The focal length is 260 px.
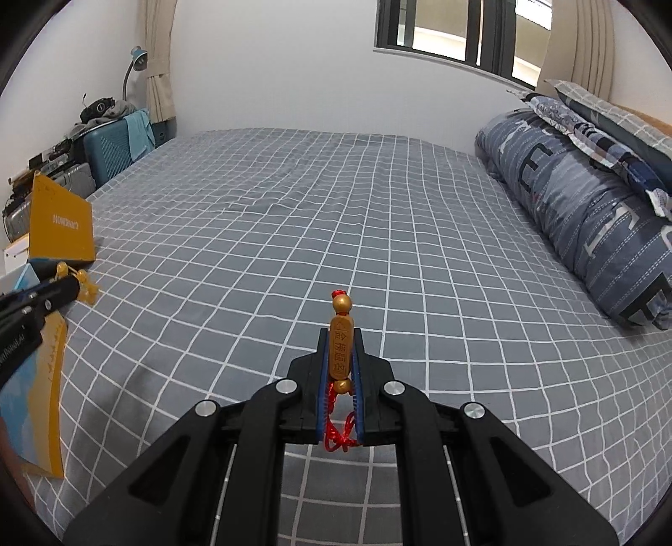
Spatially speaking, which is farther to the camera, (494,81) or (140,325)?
(494,81)

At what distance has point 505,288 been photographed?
14.36 inches

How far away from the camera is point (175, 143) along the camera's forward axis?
0.877 metres

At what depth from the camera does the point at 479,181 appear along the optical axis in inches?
29.30

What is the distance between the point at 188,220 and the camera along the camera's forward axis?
1.531 feet

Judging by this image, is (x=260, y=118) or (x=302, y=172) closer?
(x=302, y=172)

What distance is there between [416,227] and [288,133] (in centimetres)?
71.9

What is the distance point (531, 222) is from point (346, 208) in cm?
54.9

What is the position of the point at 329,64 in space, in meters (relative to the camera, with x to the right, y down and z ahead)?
(-0.055, -0.826, 0.772)

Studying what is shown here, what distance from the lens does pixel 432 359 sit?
25.5 cm

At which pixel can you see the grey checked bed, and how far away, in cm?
(378, 235), 47.0 cm

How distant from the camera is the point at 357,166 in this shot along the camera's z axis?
74.6 cm

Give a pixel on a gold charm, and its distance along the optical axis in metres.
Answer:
(341, 349), 0.095 metres

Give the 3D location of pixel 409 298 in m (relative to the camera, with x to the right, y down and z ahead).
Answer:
(0.088, 0.033, 0.335)

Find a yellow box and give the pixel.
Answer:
(61, 223)

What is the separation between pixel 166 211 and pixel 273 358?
0.494 m

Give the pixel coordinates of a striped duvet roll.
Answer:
(588, 210)

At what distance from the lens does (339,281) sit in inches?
13.90

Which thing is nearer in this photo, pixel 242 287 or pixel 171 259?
pixel 242 287

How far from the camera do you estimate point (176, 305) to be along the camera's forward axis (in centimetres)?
28.2

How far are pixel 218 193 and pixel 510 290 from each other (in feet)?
2.197
